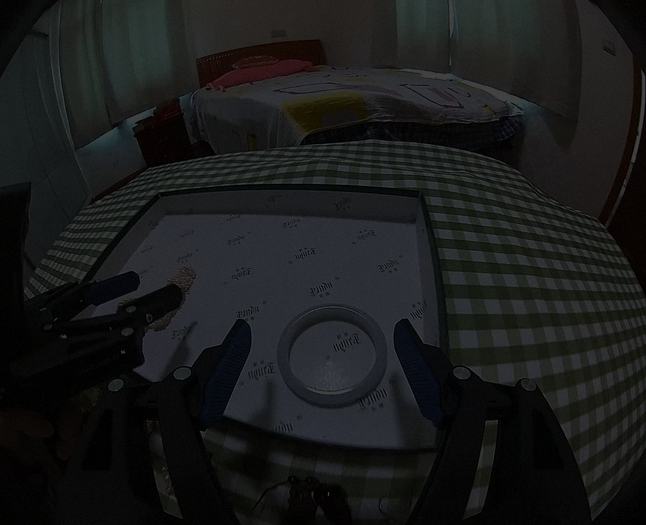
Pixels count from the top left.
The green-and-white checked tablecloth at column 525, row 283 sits 0.177 m from the camera.
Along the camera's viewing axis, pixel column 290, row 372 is 0.142 m out.
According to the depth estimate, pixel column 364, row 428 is 0.119 m from the camera.
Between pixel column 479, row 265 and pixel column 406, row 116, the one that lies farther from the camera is pixel column 406, row 116.
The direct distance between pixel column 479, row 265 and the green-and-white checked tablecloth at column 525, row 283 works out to 0.054 m.
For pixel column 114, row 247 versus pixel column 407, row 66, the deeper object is pixel column 407, row 66.
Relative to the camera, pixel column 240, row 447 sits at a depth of 0.114 m.
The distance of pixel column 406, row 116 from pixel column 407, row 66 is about 1.304 m.
